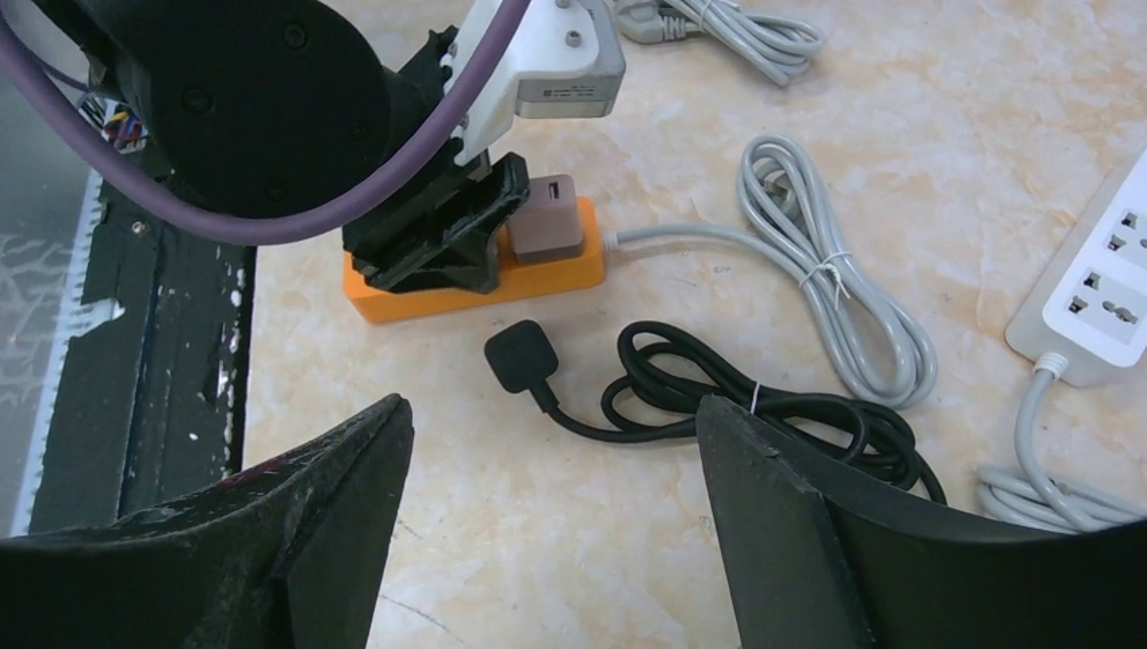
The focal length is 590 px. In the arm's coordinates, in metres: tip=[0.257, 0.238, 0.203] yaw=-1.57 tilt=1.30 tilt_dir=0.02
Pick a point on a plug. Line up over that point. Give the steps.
Plug: at (520, 350)
Spot straight below the gripper: (584, 509)
Gap right in the picture ≈ -0.034 m
Gap up in the picture ≈ 0.080 m
Picture right, in the arm's axes = (cos(yaw), sin(yaw)) = (cos(-1.57), sin(-1.57)) = (0.001, -1.000)
Picture up, in the arm's axes = (-sin(yaw), cos(yaw)) = (1.000, 0.001)
Move = gap right × picture right + gap up × picture up = -0.034 × (0.001, -1.000) + 0.080 × (1.000, 0.001) = (0.080, 0.034) m
New position = tip + move = (0.257, 0.238) + (0.080, 0.034) = (0.337, 0.272) m
Distance to move = √(0.080² + 0.034²) = 0.087 m
Lined up before the move (within 0.02 m)? 0.087 ≥ 0.02, so no
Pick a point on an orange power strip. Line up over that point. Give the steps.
Orange power strip: at (532, 280)
Spot straight below the gripper: (584, 509)
Gap right in the picture ≈ -0.030 m
Gap up in the picture ≈ 0.130 m
Picture right, in the arm's axes = (cos(yaw), sin(yaw)) = (cos(-1.57), sin(-1.57)) = (0.001, -1.000)
Picture up, in the arm's axes = (-sin(yaw), cos(yaw)) = (1.000, 0.001)
Move = gap right × picture right + gap up × picture up = -0.030 × (0.001, -1.000) + 0.130 × (1.000, 0.001) = (0.130, 0.030) m
New position = tip + move = (0.257, 0.238) + (0.130, 0.030) = (0.387, 0.268) m
Distance to move = √(0.130² + 0.030²) = 0.133 m
Lined up before the move (within 0.02 m)? 0.133 ≥ 0.02, so no
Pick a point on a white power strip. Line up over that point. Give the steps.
White power strip: at (1081, 318)
Spot straight below the gripper: (584, 509)
Gap right in the picture ≈ 0.266 m
Gap up in the picture ≈ 0.089 m
Picture right, in the arm's axes = (cos(yaw), sin(yaw)) = (cos(-1.57), sin(-1.57)) = (0.001, -1.000)
Picture up, in the arm's axes = (-sin(yaw), cos(yaw)) = (1.000, 0.001)
Move = gap right × picture right + gap up × picture up = 0.266 × (0.001, -1.000) + 0.089 × (1.000, 0.001) = (0.089, -0.266) m
New position = tip + move = (0.257, 0.238) + (0.089, -0.266) = (0.346, -0.028) m
Distance to move = √(0.089² + (-0.266)²) = 0.280 m
Lined up before the move (within 0.02 m)? 0.280 ≥ 0.02, so no
